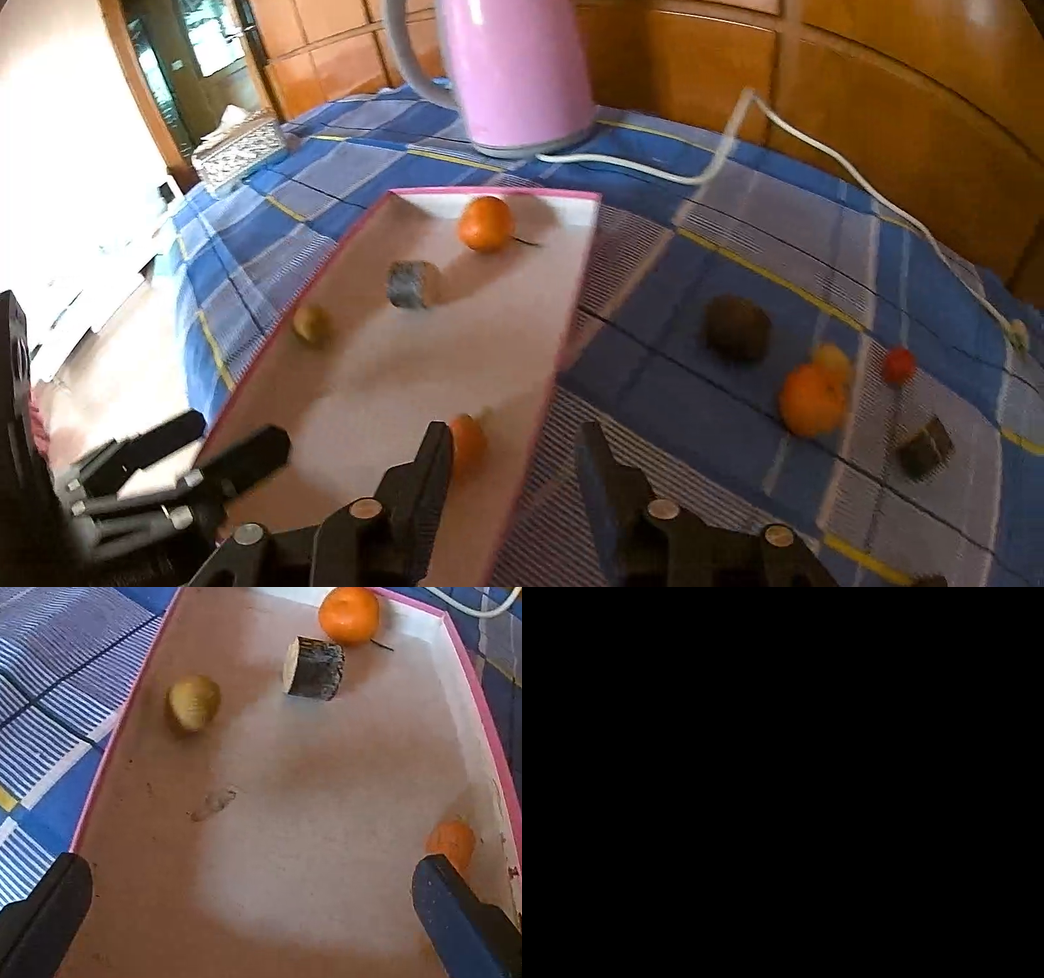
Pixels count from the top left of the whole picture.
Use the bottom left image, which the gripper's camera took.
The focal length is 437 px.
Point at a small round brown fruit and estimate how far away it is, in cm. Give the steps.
Position in the image: (193, 702)
Edges: (193, 675), (193, 733)
Size in the image = 733 - 675 = 58 px
Real size ~ 2.6 cm
Distance from the camera = focal length * real size / size in the image = 437 * 2.6 / 58 = 19.6 cm
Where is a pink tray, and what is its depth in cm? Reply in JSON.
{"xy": [141, 687], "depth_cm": 18.4}
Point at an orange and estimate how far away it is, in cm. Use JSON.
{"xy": [349, 614], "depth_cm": 25.7}
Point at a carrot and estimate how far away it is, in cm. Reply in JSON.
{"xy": [451, 843], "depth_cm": 17.3}
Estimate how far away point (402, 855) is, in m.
0.18
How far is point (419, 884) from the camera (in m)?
0.10
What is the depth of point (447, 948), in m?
0.08
